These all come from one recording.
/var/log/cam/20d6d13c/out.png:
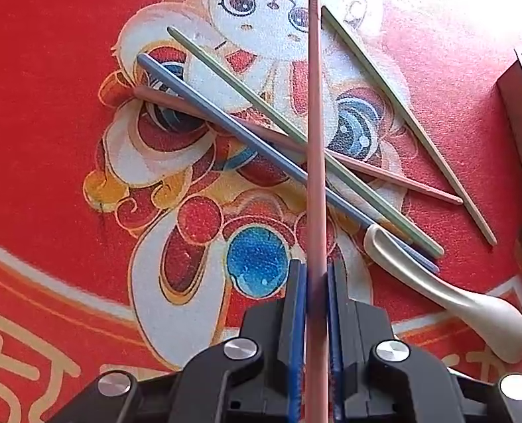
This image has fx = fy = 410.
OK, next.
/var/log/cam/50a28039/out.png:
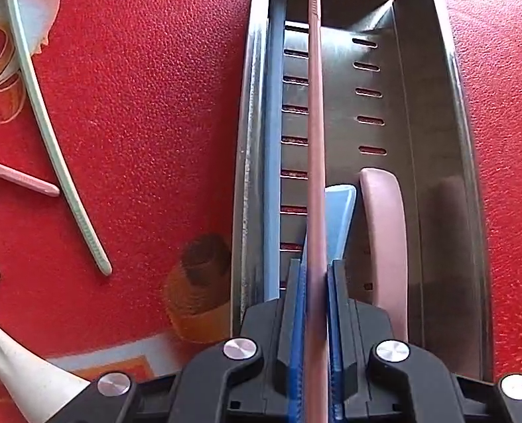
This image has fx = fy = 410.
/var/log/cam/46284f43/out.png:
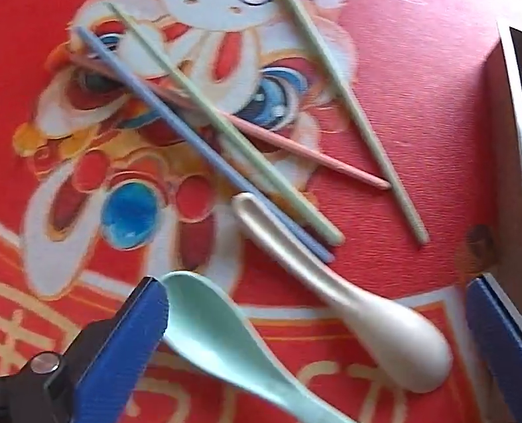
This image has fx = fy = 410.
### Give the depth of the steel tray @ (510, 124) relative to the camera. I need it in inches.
approximately 8.8 inches

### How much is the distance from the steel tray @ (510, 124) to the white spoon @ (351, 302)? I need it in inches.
approximately 6.1 inches

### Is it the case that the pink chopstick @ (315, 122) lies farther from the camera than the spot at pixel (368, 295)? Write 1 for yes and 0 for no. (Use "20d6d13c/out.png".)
0

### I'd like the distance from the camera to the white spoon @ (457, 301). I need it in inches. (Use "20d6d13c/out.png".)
approximately 8.7 inches

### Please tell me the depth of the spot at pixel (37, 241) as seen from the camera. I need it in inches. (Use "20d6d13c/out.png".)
approximately 7.6 inches

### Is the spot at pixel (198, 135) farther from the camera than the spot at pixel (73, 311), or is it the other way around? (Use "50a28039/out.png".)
the spot at pixel (198, 135)

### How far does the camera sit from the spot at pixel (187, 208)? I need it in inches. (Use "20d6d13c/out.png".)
approximately 8.6 inches

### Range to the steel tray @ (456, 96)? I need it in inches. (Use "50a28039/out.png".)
approximately 6.0 inches

